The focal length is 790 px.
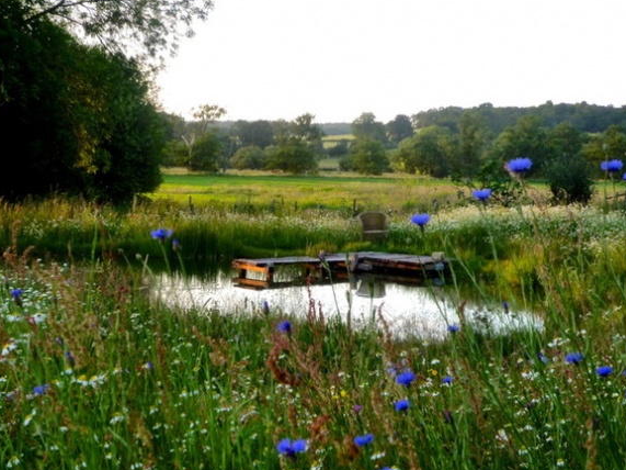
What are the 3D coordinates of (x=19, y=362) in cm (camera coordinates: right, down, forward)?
(-140, 61, 376)

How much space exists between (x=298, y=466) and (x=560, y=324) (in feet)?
3.47

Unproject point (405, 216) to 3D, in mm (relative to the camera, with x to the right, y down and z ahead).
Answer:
(2606, -512, 22327)

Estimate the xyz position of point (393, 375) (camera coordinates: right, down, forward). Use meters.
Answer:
(0.27, 0.47, 2.64)

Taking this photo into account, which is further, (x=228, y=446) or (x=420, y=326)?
(x=420, y=326)

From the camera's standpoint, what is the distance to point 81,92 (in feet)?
73.9

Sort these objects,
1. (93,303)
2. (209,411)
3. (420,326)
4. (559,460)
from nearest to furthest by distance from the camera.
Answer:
(559,460)
(209,411)
(93,303)
(420,326)

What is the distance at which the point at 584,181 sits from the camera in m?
23.3

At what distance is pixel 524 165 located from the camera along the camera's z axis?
2088mm

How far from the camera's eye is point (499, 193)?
1964 centimetres

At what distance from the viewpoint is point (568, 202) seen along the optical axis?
2284 cm

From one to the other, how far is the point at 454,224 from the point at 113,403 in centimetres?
1509

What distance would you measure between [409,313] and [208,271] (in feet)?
18.7

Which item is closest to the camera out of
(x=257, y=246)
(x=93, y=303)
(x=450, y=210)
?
(x=93, y=303)

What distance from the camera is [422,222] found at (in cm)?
237

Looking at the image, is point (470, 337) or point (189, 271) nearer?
point (470, 337)

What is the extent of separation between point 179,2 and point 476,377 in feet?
72.5

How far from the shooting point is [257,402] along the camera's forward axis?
10.8 ft

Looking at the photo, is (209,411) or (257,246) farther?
(257,246)

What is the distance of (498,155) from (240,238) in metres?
61.9

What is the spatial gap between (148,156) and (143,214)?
13240 millimetres

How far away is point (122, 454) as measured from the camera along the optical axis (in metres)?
2.74

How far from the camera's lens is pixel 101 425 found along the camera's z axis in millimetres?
2743
